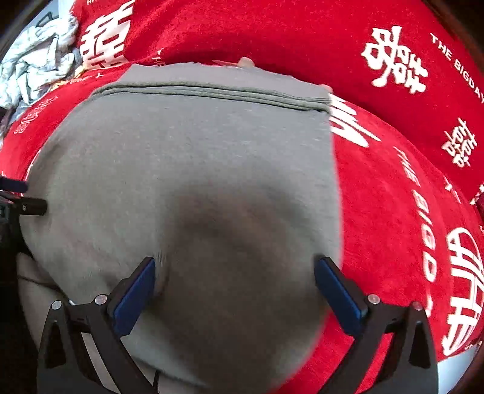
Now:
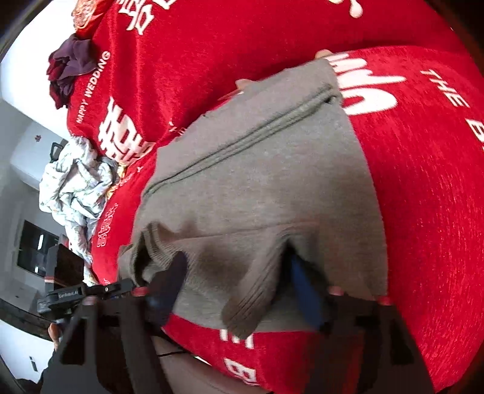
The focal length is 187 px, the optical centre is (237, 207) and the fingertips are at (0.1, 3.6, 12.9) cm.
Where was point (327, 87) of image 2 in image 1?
[325, 102]
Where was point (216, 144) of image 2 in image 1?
[205, 82]
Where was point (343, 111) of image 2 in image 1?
[328, 123]
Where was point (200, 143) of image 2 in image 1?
[186, 74]
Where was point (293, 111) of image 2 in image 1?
[289, 99]
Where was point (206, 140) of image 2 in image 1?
[194, 74]
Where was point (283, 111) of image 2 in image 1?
[281, 94]
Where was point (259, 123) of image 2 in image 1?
[255, 89]
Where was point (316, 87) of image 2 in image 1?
[316, 96]
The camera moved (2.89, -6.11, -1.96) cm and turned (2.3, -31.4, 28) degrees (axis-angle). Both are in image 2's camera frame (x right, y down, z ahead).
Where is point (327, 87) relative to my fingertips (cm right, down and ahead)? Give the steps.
Match in image 1: (325, 102)
Lens distortion: too large to triangulate
Depth by eye ≈ 14.9 cm
Right of the camera ≈ 9.4 cm
Down from the camera ≈ -12.6 cm
Offset = (right, down, depth) - fingertips = (9.4, -12.6, 14.9) - (0.1, 3.6, 12.9) = (9.3, -16.2, 2.0) cm
Between the fingers? no
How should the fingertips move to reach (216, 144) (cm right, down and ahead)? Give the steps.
Match in image 1: (205, 82)
Lens distortion: too large to triangulate
Depth by eye ≈ 24.6 cm
Right of the camera ≈ -2.9 cm
Down from the camera ≈ -8.6 cm
Offset = (right, down, depth) - fingertips = (-2.9, -8.6, 24.6) - (0.1, 3.6, 12.9) = (-3.0, -12.2, 11.7) cm
Between the fingers? no
